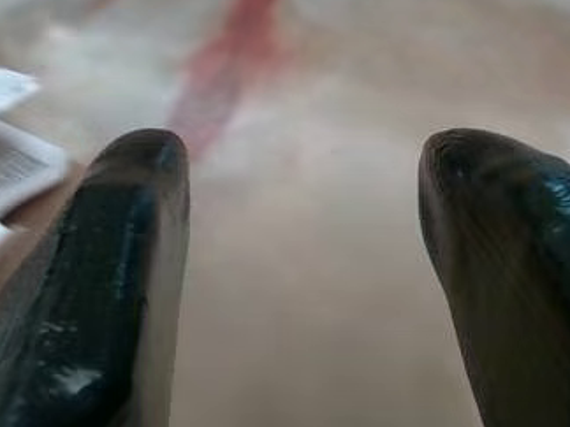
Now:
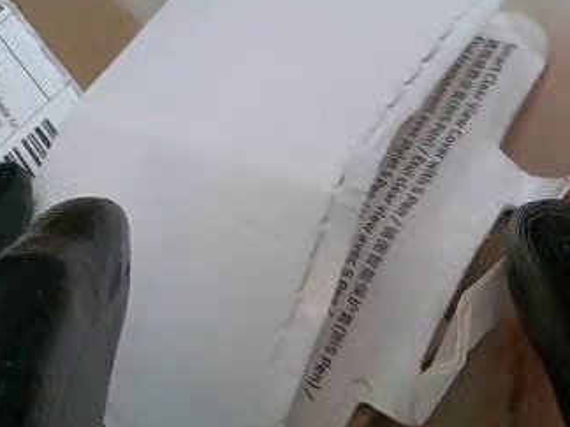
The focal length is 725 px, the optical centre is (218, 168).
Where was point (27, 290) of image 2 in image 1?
on the gripper
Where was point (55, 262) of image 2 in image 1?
on the gripper
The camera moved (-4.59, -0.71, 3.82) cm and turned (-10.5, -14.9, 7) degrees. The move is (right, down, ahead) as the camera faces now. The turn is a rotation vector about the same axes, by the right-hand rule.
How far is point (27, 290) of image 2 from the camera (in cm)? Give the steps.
Match in image 1: it moves with the camera, so can't triangulate
Estimated depth ≈ 6.8 cm
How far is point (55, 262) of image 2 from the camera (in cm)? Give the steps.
Match in image 1: it moves with the camera, so can't triangulate
Estimated depth ≈ 7.2 cm
